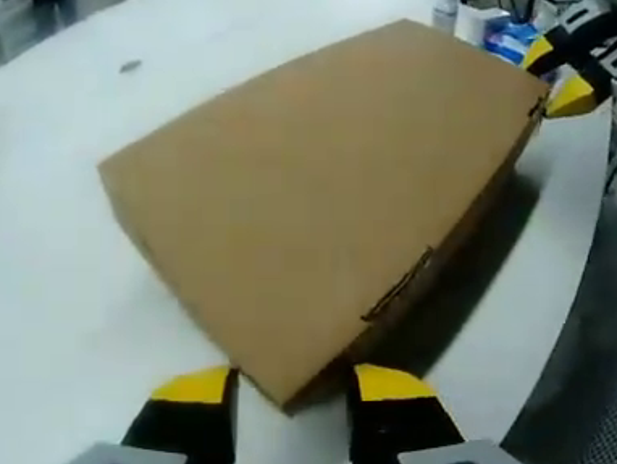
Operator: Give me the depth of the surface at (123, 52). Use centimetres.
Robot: 46.6
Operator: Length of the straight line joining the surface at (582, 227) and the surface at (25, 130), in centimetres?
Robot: 68.7
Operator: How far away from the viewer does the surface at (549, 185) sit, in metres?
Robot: 0.269
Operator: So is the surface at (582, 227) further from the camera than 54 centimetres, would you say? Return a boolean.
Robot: False
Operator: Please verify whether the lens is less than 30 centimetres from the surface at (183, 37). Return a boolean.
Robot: False
